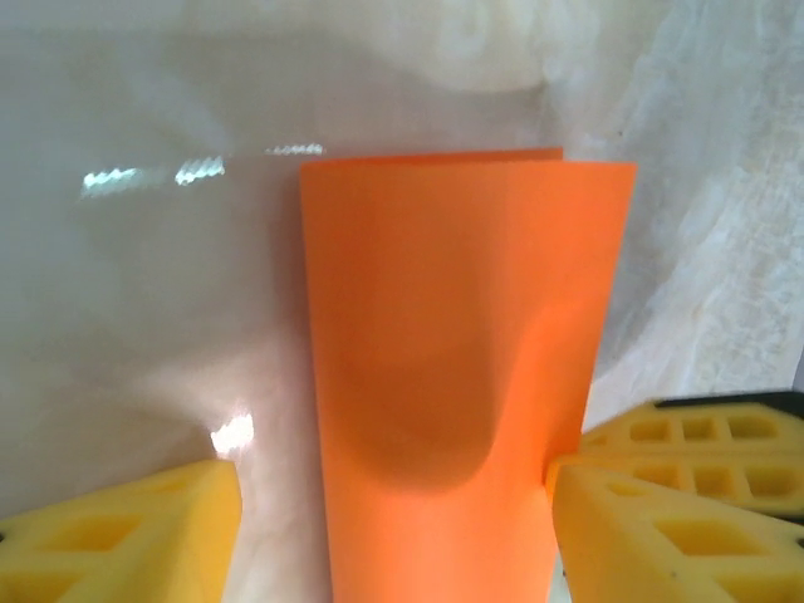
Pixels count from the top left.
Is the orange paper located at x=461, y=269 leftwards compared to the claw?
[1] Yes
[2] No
[2]

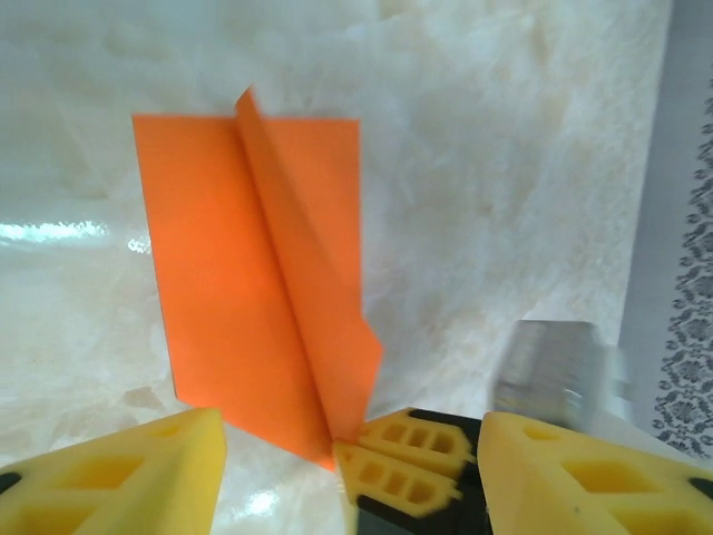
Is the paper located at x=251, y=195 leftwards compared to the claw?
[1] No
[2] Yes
[2]

